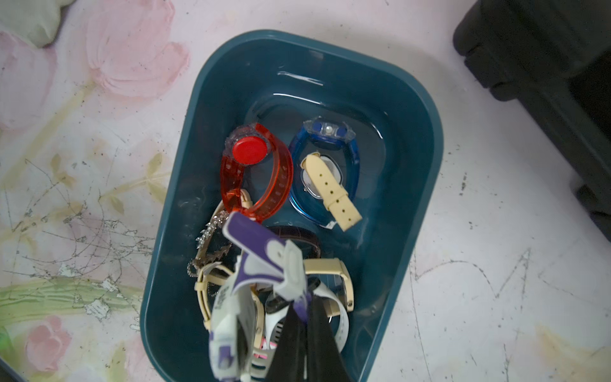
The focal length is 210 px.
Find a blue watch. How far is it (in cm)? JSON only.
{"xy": [332, 137], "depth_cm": 16.3}
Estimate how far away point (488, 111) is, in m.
0.184
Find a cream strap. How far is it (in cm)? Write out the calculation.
Pixel: (336, 201)
Opposite edges: (307, 155), (353, 225)
Apparent size = √((353 − 307)² + (225 − 155)²) = 84 px
Actual size ≈ 5.5 cm
Distance = focal length × actual size / apparent size = 210 × 5.5 / 84 = 13.8 cm
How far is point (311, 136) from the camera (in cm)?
17.2
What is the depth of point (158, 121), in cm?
21.5
